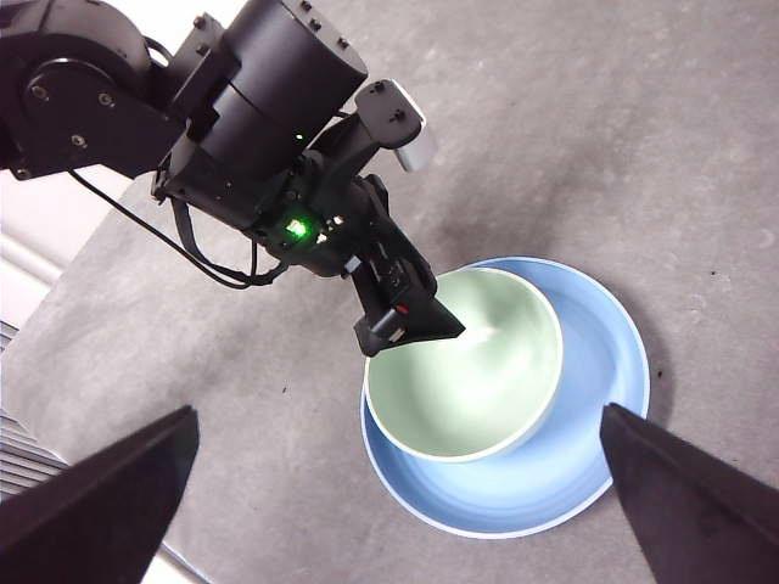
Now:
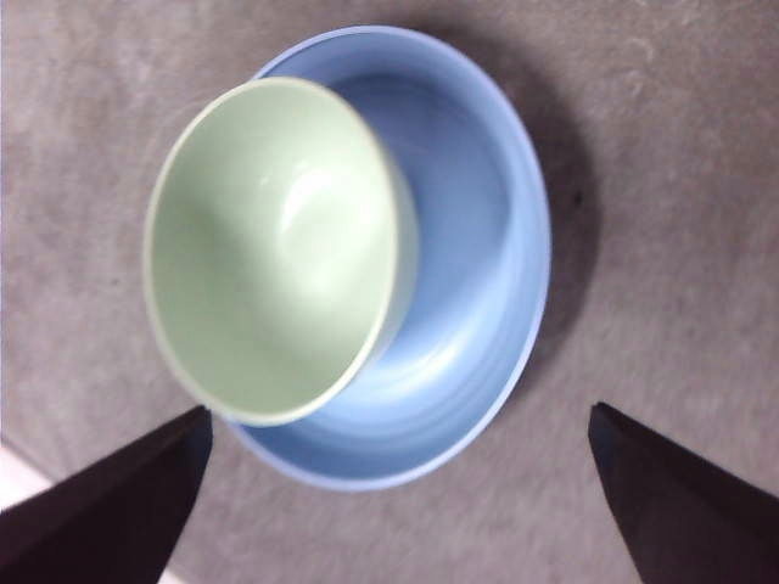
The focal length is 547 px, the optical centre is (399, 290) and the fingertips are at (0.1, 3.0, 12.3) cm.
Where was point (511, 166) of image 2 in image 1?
[620, 350]
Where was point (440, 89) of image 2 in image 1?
[580, 302]
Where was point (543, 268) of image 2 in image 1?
[643, 407]
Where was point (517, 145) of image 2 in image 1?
[630, 332]
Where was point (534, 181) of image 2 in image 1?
[640, 357]
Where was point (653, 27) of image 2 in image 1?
[705, 290]
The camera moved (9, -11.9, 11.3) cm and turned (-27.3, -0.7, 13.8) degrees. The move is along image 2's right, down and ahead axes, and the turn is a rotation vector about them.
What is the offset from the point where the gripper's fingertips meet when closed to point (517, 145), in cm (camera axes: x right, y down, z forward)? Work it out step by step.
In image 1: (630, 332)
Lens distortion: small
With the camera's turn undone = (630, 332) rotated by (27.3, 0.7, -13.8) degrees = (633, -6)
Shift in y = -6 - 145 = -151 px
Pixels from centre = -6 - 290 = -296 px
Depth = (focal length × move down - pixels from centre × move ahead) / shift = (547 × (-11.9) - (-296) × 11.3) / (-151) = (-6509.3 - (-3344.8)) / (-151) = -3164.5 / (-151) = 21.0 cm
Right of the camera = (x - centre x) × depth / focal length = (517 - 399) × 21.0 / 547 = 4.5 cm
Down from the camera = (y - centre y) × depth / focal length = (145 - 290) × 21.0 / 547 = -5.6 cm
Offset = (right, down, depth) - fingertips = (4.5, -5.6, 21.0) - (0.1, 3.0, 12.3) = (4.4, -8.6, 8.7) cm
Would closing now pinch that exact spot? no
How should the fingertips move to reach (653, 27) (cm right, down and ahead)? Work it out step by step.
In image 1: (705, 290)
Lens distortion: small
With the camera's turn undone = (705, 290) rotated by (27.3, 0.7, -13.8) degrees = (720, -84)
Shift in y = -84 - 27 = -111 px
Pixels from centre = -84 - 290 = -374 px
Depth = (focal length × move down - pixels from centre × move ahead) / shift = (547 × (-11.9) - (-374) × 11.3) / (-111) = (-6509.3 - (-4226.2)) / (-111) = -2283.1 / (-111) = 20.6 cm
Right of the camera = (x - centre x) × depth / focal length = (653 - 399) × 20.6 / 547 = 9.6 cm
Down from the camera = (y - centre y) × depth / focal length = (27 - 290) × 20.6 / 547 = -9.9 cm
Offset = (right, down, depth) - fingertips = (9.6, -9.9, 20.6) - (0.1, 3.0, 12.3) = (9.5, -12.9, 8.3) cm
Would closing now pinch that exact spot? no
